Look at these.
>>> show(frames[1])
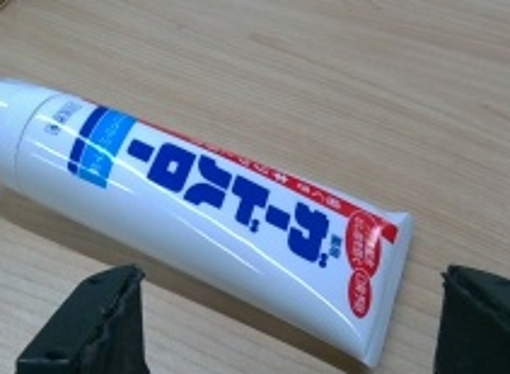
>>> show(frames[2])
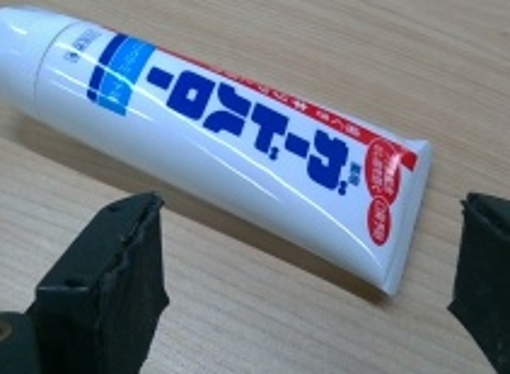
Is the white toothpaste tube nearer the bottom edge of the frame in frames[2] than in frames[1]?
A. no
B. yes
A.
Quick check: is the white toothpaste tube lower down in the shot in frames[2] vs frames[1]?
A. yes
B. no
B.
